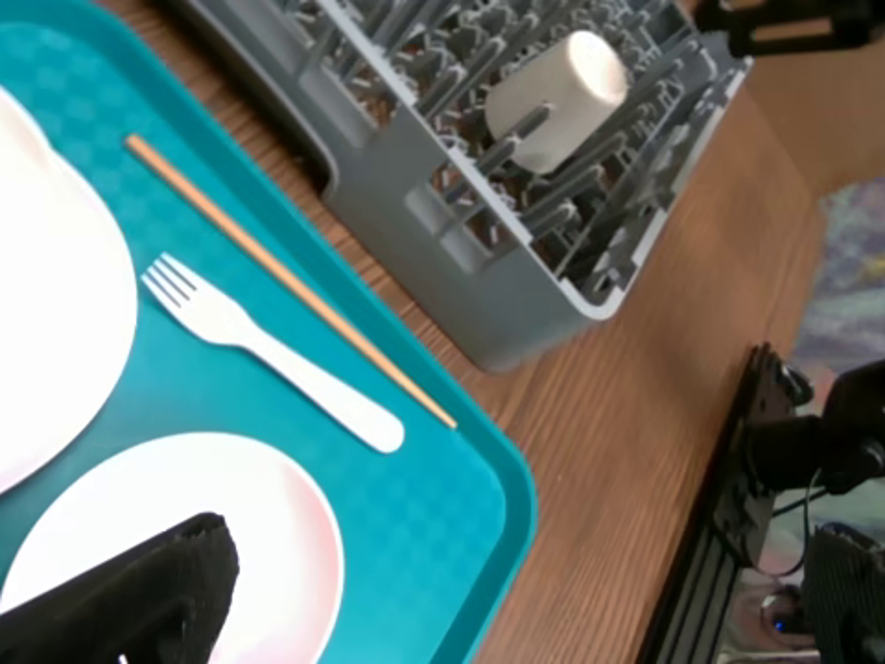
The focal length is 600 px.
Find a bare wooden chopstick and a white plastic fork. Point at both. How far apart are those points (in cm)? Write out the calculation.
Bare wooden chopstick: at (137, 144), depth ≈ 30.8 cm
White plastic fork: at (198, 305), depth ≈ 30.3 cm
Offset across the image ≈ 9.0 cm
Depth offset = 30.8 - 30.3 = 0.5 cm
Distance = √(offset across the image² + depth offset²) = √(9.0² + 0.5²) = 9.0 cm
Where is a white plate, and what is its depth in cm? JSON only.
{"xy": [190, 473], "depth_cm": 25.1}
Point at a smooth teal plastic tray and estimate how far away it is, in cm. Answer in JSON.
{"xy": [436, 500], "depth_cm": 36.4}
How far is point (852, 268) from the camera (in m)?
0.972
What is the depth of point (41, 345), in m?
0.259
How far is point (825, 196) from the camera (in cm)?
93.9
